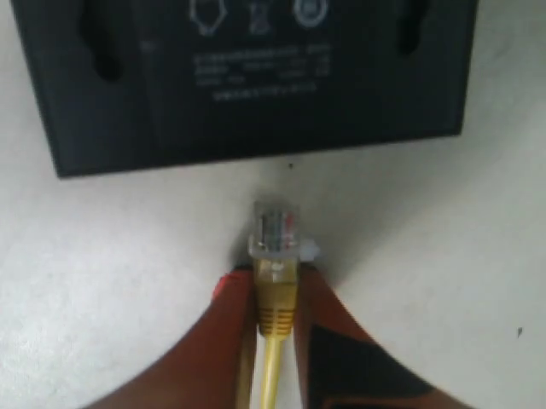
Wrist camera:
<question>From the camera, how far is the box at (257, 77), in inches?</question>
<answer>3.0</answer>
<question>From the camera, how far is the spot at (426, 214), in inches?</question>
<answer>4.7</answer>
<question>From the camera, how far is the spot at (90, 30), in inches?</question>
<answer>2.8</answer>
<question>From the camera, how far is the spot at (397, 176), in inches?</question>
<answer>4.5</answer>
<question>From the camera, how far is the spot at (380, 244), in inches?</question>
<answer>4.8</answer>
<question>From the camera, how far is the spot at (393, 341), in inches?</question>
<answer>5.3</answer>
